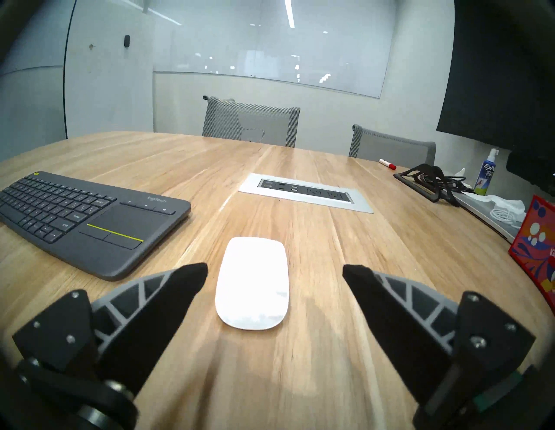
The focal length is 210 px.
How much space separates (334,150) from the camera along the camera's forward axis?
2597 mm

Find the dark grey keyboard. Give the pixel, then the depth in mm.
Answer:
[87, 220], 204 mm

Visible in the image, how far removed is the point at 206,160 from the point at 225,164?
5.8 centimetres

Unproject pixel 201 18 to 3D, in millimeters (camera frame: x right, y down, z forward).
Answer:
(-873, -2270, 2112)

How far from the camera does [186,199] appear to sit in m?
0.319

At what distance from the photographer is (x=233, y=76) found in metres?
2.374

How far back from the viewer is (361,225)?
320 millimetres

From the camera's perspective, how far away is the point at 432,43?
4.183ft

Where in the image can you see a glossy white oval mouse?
(253,282)

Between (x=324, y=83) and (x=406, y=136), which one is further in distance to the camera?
(x=324, y=83)

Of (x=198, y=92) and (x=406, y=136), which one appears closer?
(x=406, y=136)

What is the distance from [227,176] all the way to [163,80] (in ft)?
9.457

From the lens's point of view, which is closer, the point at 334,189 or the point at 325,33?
the point at 334,189

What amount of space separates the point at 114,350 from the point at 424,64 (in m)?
2.214

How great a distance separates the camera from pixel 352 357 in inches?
5.17

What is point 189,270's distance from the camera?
98 millimetres

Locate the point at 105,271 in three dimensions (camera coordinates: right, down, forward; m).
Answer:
(-0.139, 0.051, 0.154)

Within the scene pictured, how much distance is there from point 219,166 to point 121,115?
88.74 inches

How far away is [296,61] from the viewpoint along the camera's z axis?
7.353ft
